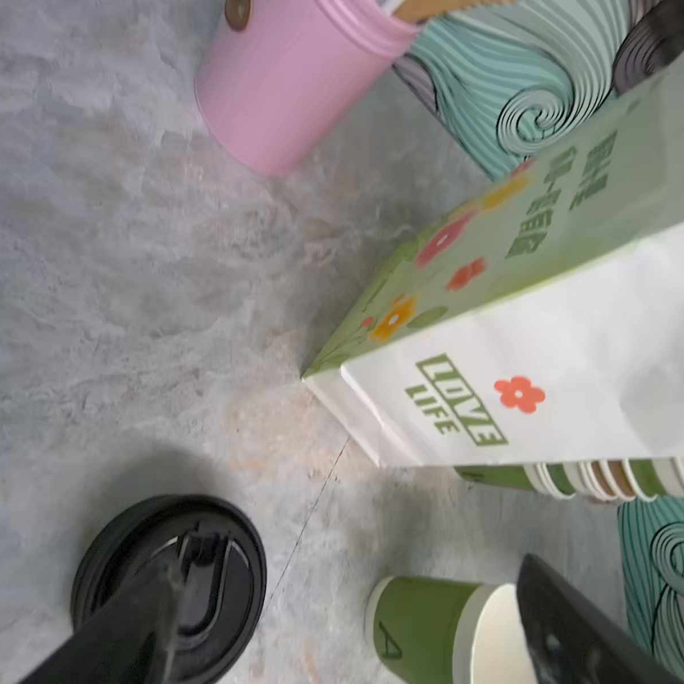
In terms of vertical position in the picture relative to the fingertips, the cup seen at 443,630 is further down.
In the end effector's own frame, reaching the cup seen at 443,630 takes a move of 6.1 cm right, 18.1 cm down and 8.5 cm forward.
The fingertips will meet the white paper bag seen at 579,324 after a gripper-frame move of 10.1 cm right, 2.1 cm up and 9.2 cm forward.
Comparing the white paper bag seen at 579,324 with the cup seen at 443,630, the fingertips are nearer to the white paper bag.
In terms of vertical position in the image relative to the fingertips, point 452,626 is further down.
